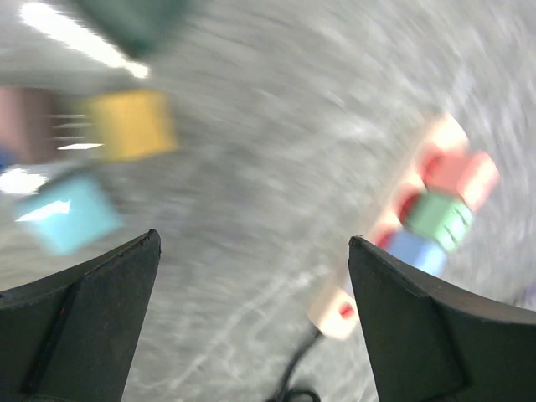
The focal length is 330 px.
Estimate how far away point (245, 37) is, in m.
0.240
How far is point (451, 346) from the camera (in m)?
0.065
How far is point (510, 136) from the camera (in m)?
0.409
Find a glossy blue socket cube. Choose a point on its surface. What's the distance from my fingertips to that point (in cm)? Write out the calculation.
Where the fingertips would meet: at (253, 242), depth: about 14.9 cm
Glossy blue socket cube: at (69, 213), depth: about 20.5 cm
Forward = object depth - fingertip depth = 20.5 - 14.9 = 5.6 cm
Right of the fingertips: about -11.8 cm
Down from the fingertips: about -1.1 cm
Straight-line distance = sqrt(forward^2 + right^2 + down^2) = sqrt(5.6^2 + (-11.8)^2 + (-1.1)^2) = 13.1 cm
